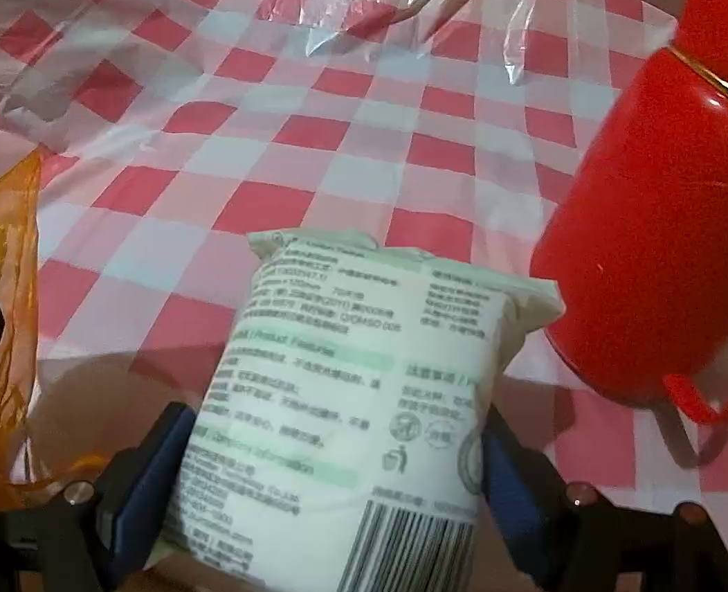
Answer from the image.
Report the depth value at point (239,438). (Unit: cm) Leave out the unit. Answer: 8.7
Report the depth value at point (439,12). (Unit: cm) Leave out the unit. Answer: 42.4
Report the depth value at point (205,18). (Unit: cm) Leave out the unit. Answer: 41.6
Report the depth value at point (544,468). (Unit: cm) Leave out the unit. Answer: 8.2
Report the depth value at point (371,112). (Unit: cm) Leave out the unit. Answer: 37.8
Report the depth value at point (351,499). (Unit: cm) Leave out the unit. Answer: 7.8
